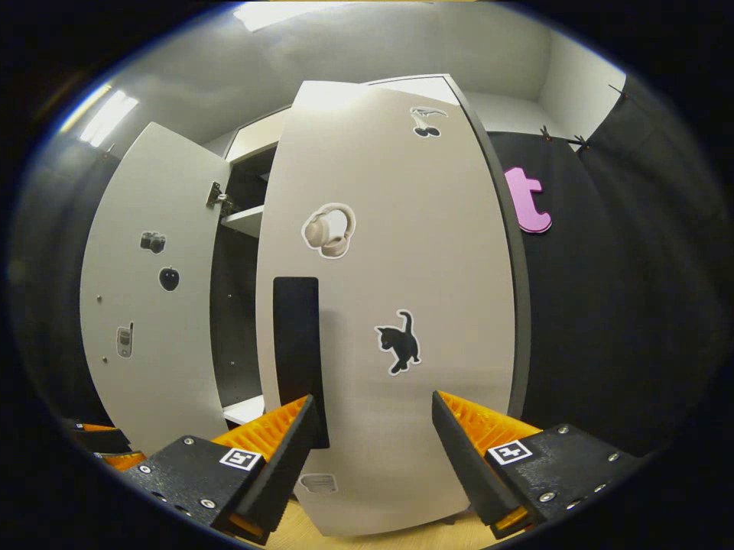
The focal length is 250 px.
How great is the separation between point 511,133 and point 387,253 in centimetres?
92.2

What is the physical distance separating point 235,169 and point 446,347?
1.851 ft

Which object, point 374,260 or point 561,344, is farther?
point 561,344

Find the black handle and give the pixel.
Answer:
(298, 351)

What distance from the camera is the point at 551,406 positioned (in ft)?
1.423

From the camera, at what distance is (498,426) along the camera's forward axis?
8.5 centimetres

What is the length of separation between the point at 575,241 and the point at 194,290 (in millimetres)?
939

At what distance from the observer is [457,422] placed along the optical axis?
99 mm

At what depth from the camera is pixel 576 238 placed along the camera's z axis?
0.510 metres

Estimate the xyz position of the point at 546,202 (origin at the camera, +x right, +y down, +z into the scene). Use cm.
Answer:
(55.0, -25.7, 57.0)

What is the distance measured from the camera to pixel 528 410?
1.542ft

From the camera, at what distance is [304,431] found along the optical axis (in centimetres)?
10.9

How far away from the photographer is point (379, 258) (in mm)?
226

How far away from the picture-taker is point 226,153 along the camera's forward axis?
428mm

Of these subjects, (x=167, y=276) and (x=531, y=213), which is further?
(x=531, y=213)

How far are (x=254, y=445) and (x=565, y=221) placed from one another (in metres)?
0.838

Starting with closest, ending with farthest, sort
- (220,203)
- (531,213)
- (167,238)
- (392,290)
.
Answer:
(392,290) < (167,238) < (220,203) < (531,213)

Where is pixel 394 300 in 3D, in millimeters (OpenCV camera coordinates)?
(25, 26, 218)
